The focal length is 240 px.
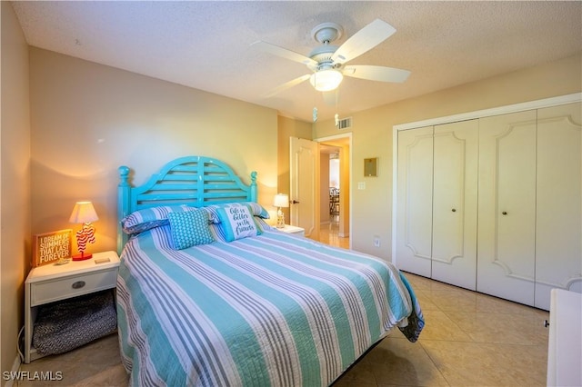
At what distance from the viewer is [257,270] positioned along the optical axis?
1555 millimetres

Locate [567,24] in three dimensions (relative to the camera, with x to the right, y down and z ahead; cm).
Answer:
(200, -122, 175)

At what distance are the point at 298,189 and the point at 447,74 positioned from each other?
2.49 m

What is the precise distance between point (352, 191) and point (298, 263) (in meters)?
2.53

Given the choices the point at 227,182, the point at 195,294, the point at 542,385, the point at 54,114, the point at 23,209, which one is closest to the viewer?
the point at 195,294

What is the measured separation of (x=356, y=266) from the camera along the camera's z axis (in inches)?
62.6

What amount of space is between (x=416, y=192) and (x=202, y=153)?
9.27ft

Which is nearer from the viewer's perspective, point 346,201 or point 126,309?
point 126,309

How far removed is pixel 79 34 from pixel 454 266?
171 inches

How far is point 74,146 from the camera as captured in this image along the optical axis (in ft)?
7.25

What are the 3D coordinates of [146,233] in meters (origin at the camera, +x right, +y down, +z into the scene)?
(-1.31, 0.37, 2.19)

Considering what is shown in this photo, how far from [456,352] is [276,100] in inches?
127

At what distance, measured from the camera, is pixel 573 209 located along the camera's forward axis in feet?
7.20

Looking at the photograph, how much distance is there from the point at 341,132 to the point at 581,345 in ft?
11.9

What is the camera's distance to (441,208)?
3.02 m

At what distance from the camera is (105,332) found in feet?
6.31

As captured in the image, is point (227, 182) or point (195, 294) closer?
point (195, 294)

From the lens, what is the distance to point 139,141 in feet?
8.38

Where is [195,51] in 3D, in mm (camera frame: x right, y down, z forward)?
(-825, -1235, 2094)

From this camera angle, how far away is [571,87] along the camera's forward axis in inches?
85.7

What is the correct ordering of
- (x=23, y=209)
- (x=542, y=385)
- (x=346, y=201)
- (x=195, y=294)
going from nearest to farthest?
(x=195, y=294) → (x=542, y=385) → (x=23, y=209) → (x=346, y=201)

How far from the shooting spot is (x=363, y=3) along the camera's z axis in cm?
153
